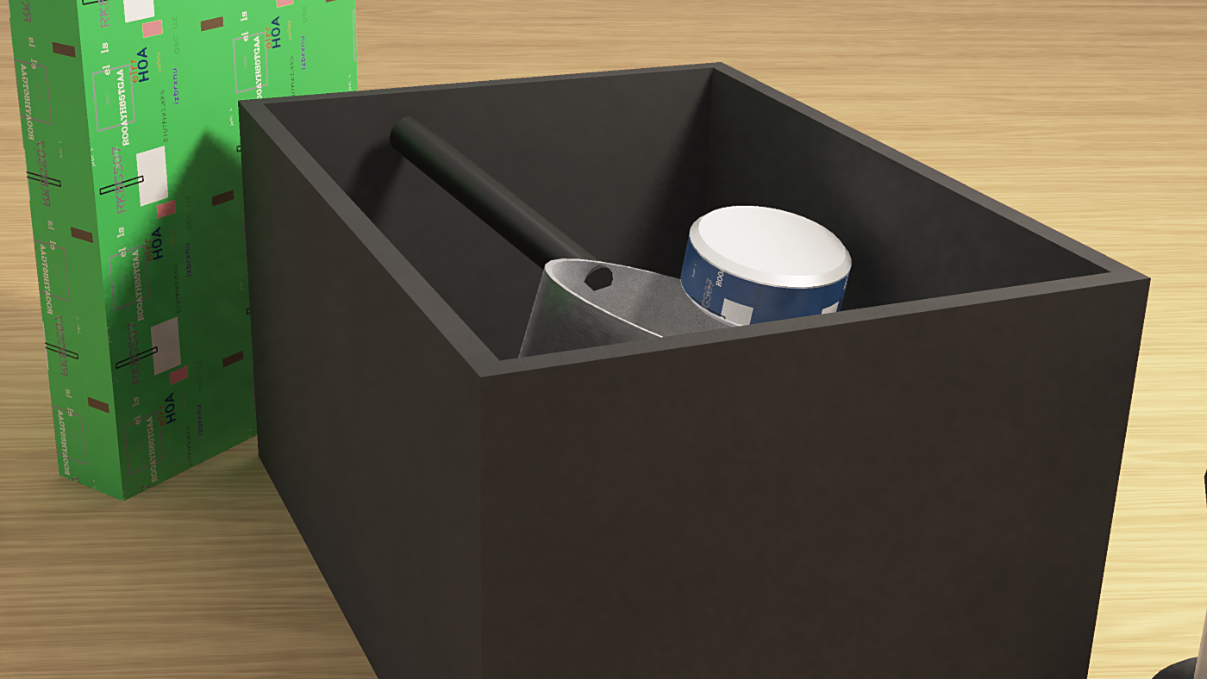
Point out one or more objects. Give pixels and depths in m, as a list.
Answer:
- can [763,266]: 0.855 m

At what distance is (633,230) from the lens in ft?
3.503

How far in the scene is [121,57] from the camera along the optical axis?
2.949ft

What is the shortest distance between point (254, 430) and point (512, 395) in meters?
0.474

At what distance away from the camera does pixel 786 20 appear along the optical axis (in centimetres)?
221.3

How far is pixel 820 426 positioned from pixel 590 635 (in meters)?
0.123

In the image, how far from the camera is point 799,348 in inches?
26.17

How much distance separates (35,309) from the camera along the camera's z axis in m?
1.240

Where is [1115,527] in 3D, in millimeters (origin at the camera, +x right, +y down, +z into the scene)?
(292, 108, 979)

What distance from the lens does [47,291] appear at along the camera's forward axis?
3.133ft

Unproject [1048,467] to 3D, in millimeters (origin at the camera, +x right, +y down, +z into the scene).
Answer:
(193, 55, 742)

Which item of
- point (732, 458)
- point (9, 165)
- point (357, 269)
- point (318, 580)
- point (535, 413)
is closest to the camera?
point (535, 413)

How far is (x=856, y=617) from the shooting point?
72.9 centimetres

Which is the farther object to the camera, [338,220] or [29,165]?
[29,165]

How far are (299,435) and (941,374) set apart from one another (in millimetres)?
372

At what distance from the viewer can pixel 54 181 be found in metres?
0.921

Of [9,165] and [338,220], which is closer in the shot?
[338,220]

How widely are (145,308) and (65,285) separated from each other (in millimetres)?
44
